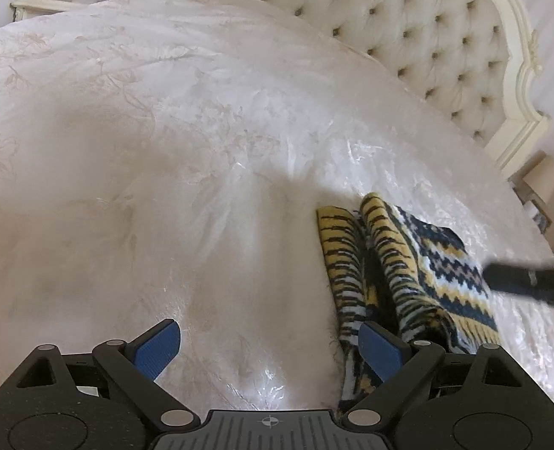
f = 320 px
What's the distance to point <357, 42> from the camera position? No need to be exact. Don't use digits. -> nine hundred sixty-nine millimetres
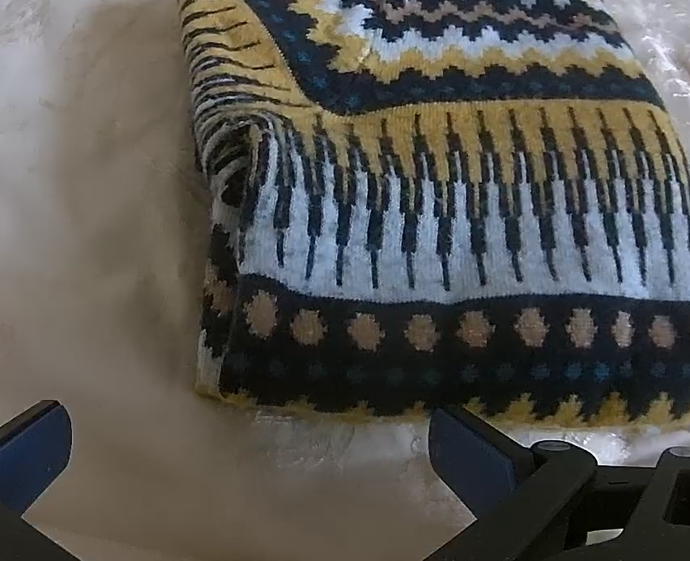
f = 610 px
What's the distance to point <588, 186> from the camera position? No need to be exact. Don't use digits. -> one hundred ninety-eight millimetres
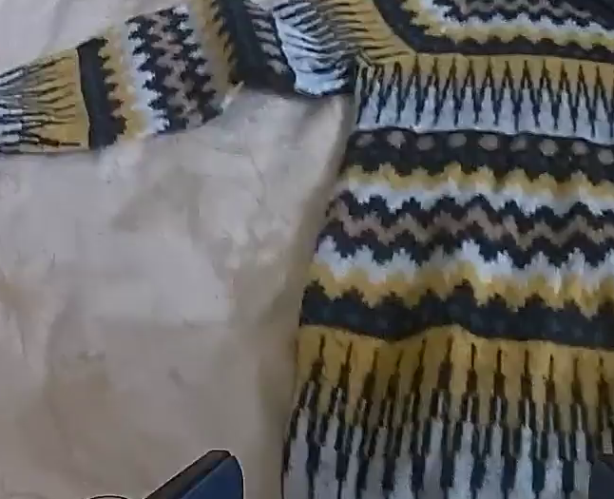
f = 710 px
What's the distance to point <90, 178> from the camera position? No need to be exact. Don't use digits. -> three hundred eighty-three millimetres
